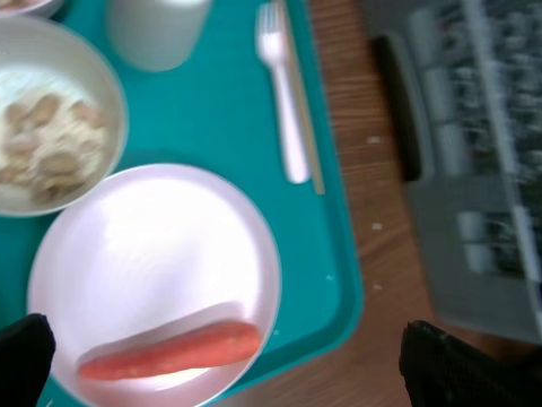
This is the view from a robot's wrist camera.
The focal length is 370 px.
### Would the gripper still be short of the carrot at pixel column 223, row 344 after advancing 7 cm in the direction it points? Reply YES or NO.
YES

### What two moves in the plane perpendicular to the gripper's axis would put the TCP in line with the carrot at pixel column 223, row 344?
left 0.4 cm, then down 14.6 cm

